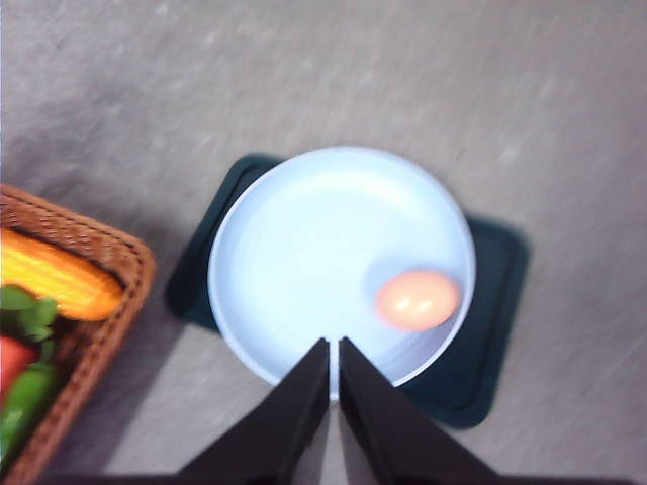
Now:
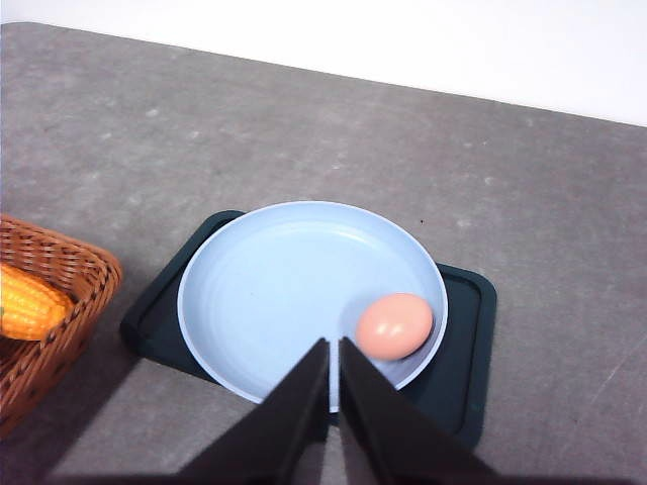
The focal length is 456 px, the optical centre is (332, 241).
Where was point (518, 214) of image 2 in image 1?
[576, 137]
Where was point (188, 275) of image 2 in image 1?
[215, 252]
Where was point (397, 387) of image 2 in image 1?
[412, 373]
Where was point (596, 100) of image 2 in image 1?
out of view
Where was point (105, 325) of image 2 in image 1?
[152, 290]
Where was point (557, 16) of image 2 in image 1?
out of view
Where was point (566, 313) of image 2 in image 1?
[605, 272]
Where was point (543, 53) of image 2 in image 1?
out of view
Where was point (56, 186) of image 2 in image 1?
[81, 125]
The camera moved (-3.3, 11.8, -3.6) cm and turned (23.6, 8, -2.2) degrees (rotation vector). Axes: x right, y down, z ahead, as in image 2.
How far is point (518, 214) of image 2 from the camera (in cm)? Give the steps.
Same point in image 1: (576, 137)
Lens distortion: small
Without the rotation = (576, 137) rotated by (-23.6, -8, 2.2) degrees = (498, 336)
Disparity in y = 336 - 214 = 122 px
Pixels from centre = 336 - 241 = 95 px
Depth = (focal length * move down - pixels from centre * move ahead) / disparity = (456 * 11.8 - 95 * (-3.6)) / 122 = (5380.8 - (-342)) / 122 = 5722.8 / 122 = 46.9 cm
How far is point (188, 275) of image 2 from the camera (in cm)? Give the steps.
Same point in image 1: (215, 252)
Lens distortion: small
Without the rotation = (215, 252) rotated by (-23.6, -8, 2.2) degrees = (123, 453)
Disparity in y = 453 - 275 = 178 px
Pixels from centre = 453 - 241 = 212 px
Depth = (focal length * move down - pixels from centre * move ahead) / disparity = (456 * 11.8 - 212 * (-3.6)) / 178 = (5380.8 - (-763.2)) / 178 = 6144 / 178 = 34.5 cm
